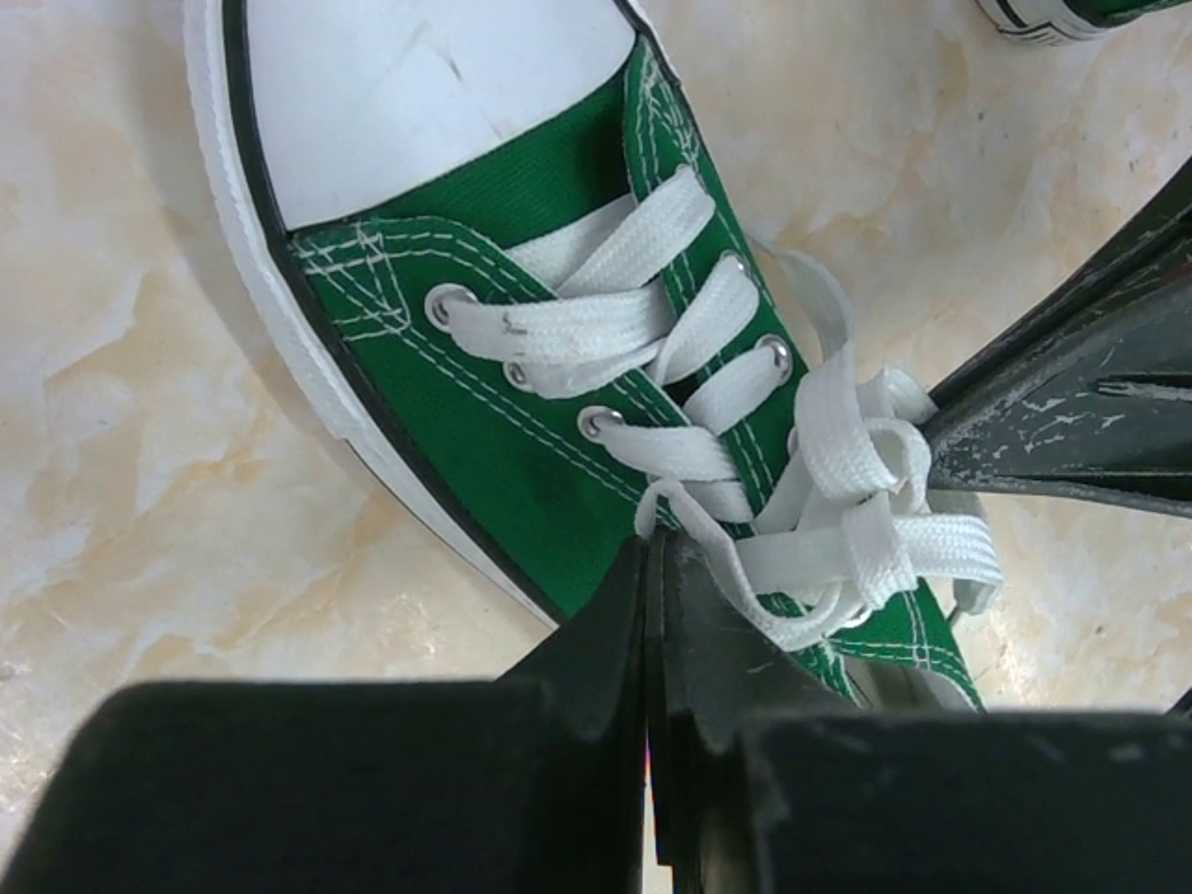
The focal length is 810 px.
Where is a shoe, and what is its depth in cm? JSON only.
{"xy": [492, 252], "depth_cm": 13.3}
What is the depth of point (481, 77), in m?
0.128
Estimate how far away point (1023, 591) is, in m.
0.280
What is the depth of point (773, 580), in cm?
13.9
